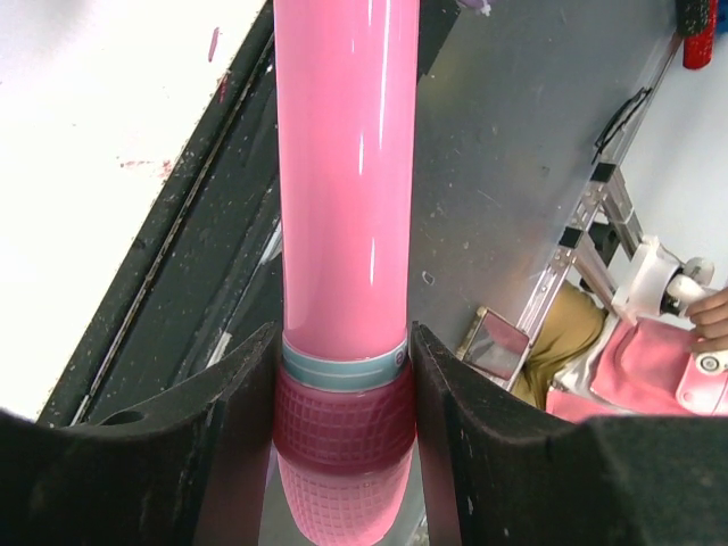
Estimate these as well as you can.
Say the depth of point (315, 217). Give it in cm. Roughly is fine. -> approx. 10 cm
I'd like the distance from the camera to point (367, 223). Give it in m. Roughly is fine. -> approx. 0.10 m
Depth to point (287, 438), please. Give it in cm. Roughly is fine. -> approx. 12 cm
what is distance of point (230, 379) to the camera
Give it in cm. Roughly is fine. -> approx. 10 cm
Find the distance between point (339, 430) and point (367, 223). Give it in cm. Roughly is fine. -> approx. 5 cm
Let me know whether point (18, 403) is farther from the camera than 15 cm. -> yes
